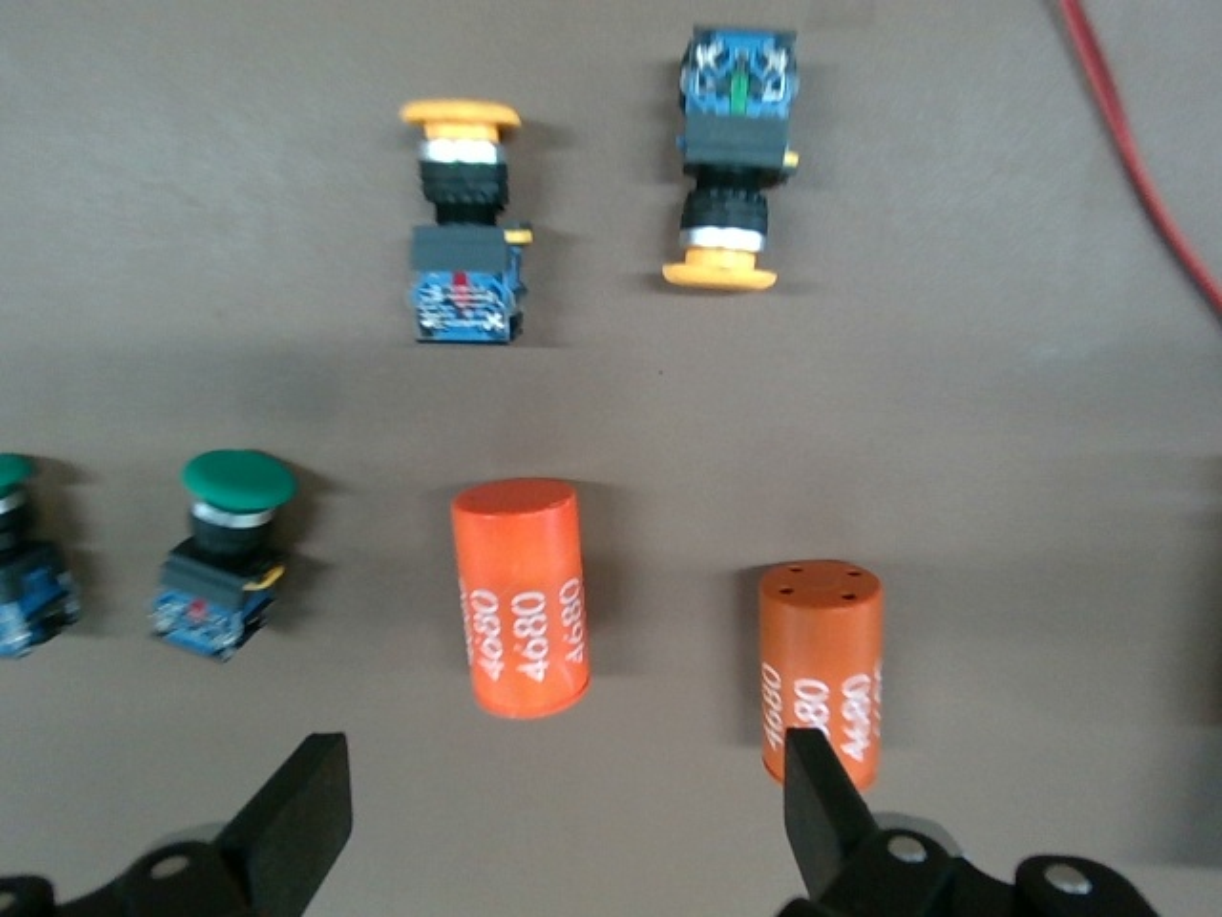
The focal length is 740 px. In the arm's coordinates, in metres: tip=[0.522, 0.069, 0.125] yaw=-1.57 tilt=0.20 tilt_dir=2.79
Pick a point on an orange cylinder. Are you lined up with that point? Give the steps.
Orange cylinder: pixel (516, 526)
Spot straight below the gripper: (614, 528)
Gap right in the picture ≈ -0.030 m
Gap up in the picture ≈ 0.017 m
Picture right, in the arm's axes = (cos(yaw), sin(yaw)) = (cos(-1.57), sin(-1.57)) = (0.001, -1.000)
Picture up, in the arm's axes = (-sin(yaw), cos(yaw)) = (1.000, 0.001)
Move = gap right · picture right + gap up · picture up = -0.030 · (0.001, -1.000) + 0.017 · (1.000, 0.001) = (0.017, 0.030) m
New position = tip + move = (0.522, 0.069) + (0.017, 0.030) = (0.539, 0.099) m
Distance to move = √(0.017² + 0.030²) = 0.034 m
Lined up (within 0.02 m)? 0.034 ≥ 0.02, so no
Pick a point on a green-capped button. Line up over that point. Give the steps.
Green-capped button: pixel (231, 478)
Spot straight below the gripper: (614, 528)
Gap right in the picture ≈ -0.141 m
Gap up in the picture ≈ 0.028 m
Picture right, in the arm's axes = (cos(yaw), sin(yaw)) = (cos(-1.57), sin(-1.57)) = (0.001, -1.000)
Picture up, in the arm's axes = (-sin(yaw), cos(yaw)) = (1.000, 0.001)
Move = gap right · picture right + gap up · picture up = -0.141 · (0.001, -1.000) + 0.028 · (1.000, 0.001) = (0.028, 0.141) m
New position = tip + move = (0.522, 0.069) + (0.028, 0.141) = (0.550, 0.210) m
Distance to move = √(0.028² + 0.141²) = 0.144 m
Lined up before moving (within 0.02 m)? 0.144 ≥ 0.02, so no
